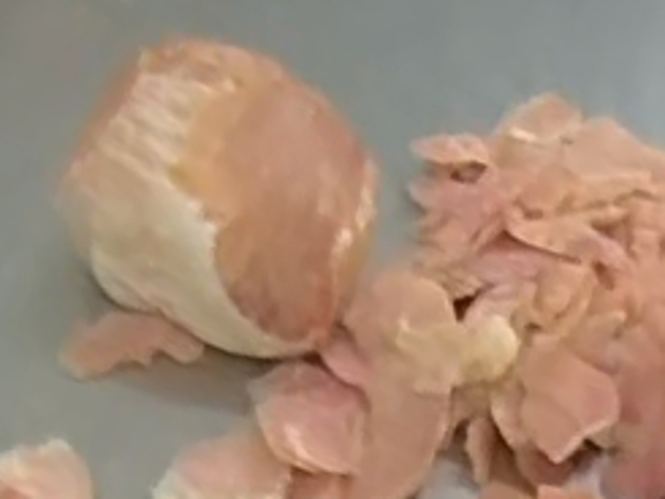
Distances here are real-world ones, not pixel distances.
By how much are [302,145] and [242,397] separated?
0.113 metres

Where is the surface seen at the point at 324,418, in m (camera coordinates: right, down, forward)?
(-0.003, 0.072, 0.654)

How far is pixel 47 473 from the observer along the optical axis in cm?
63.7

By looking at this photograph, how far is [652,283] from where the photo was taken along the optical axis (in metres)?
0.639

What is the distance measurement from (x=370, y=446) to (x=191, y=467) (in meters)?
0.075

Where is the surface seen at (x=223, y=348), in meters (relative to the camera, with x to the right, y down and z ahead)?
(-0.047, 0.043, 0.666)

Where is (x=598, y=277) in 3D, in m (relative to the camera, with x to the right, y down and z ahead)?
(0.110, 0.012, 0.635)

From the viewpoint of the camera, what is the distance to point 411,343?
643 millimetres

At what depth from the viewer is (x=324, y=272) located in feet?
2.095

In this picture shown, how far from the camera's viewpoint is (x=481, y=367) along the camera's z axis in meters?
0.622

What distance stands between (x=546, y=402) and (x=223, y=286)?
141 mm

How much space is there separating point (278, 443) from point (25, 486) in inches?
4.18

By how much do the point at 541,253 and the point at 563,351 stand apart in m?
0.048

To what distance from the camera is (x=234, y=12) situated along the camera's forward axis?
2.846ft

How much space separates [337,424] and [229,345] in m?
0.057

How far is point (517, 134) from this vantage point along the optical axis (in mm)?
742

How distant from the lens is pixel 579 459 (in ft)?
2.035

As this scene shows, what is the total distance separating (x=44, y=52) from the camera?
0.845 meters
